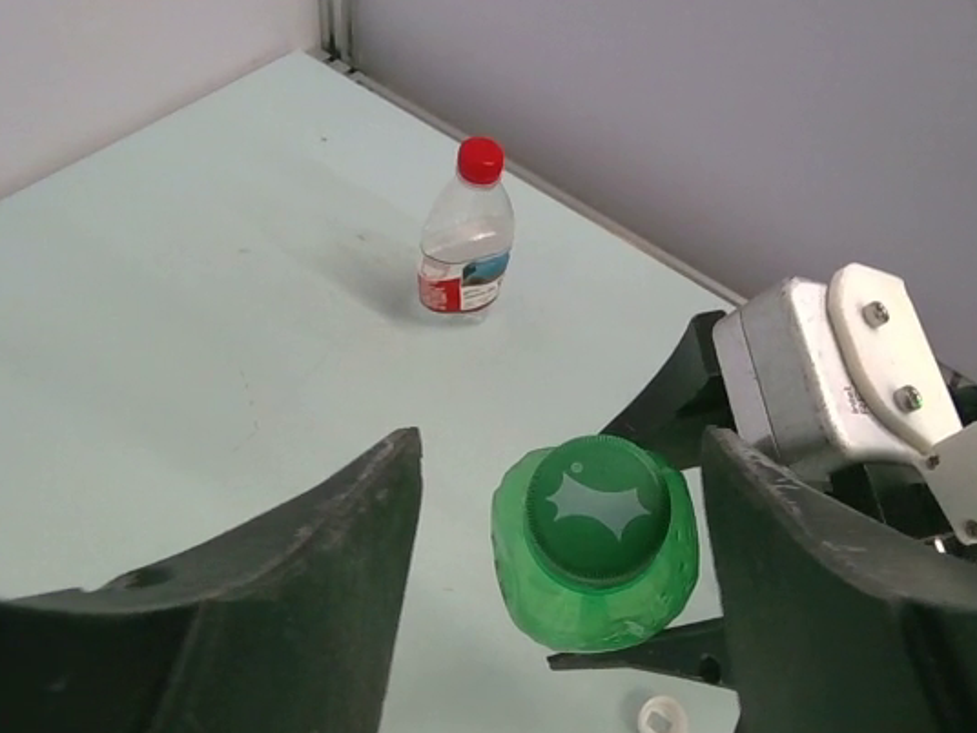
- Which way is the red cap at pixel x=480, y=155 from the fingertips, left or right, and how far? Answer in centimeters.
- left: 5.8 cm
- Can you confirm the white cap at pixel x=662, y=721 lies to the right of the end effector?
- yep
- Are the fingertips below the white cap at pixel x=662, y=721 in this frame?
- nope
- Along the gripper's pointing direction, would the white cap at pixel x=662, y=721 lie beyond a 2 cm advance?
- yep
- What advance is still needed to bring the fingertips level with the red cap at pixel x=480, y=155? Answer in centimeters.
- roughly 33.5 cm
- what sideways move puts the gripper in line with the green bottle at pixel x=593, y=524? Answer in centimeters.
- right: 0.7 cm
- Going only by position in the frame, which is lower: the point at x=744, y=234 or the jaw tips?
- the jaw tips
